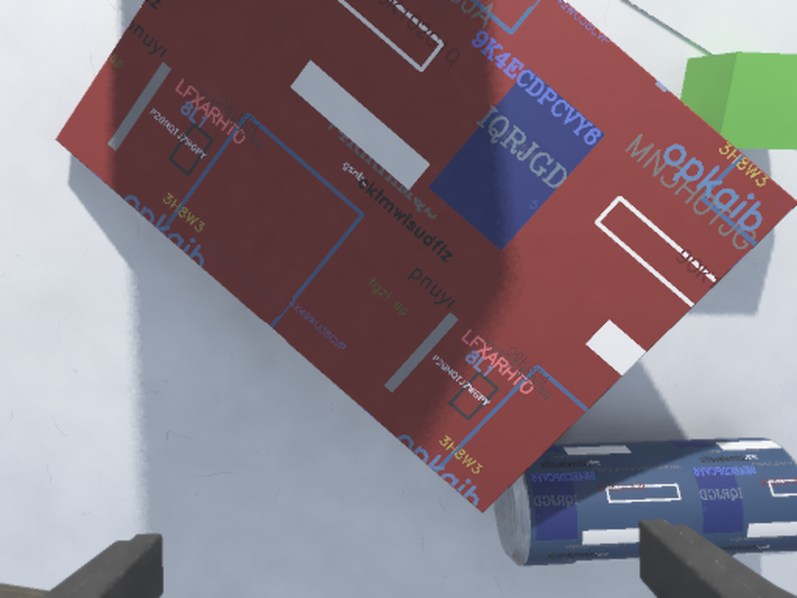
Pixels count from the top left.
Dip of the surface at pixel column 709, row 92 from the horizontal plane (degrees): 90
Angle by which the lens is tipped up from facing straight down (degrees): 19
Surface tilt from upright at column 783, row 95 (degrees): 90
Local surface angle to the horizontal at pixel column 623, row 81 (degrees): 15
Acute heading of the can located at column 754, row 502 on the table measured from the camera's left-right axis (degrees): 0
